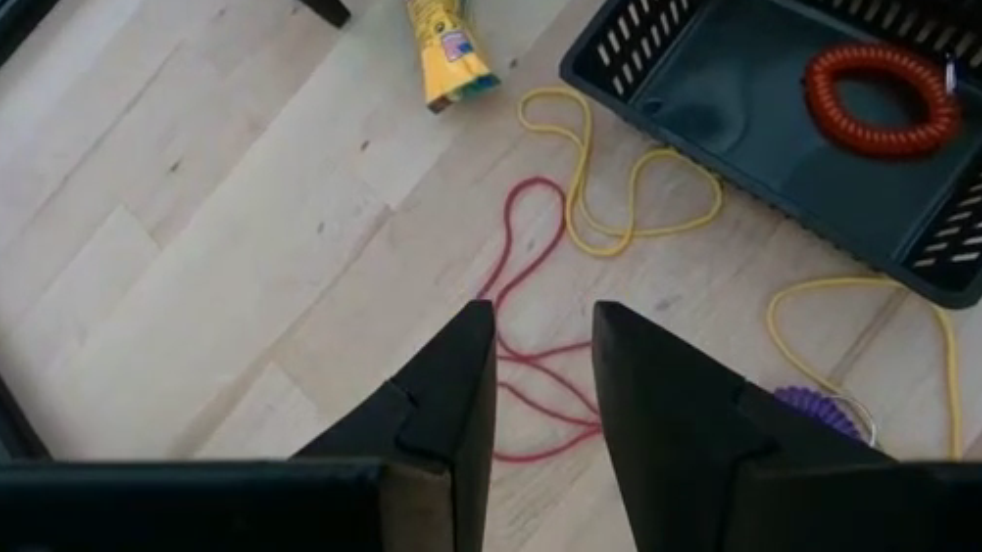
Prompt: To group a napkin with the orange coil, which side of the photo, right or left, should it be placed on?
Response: right

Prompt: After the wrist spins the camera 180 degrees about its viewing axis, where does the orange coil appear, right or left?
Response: left

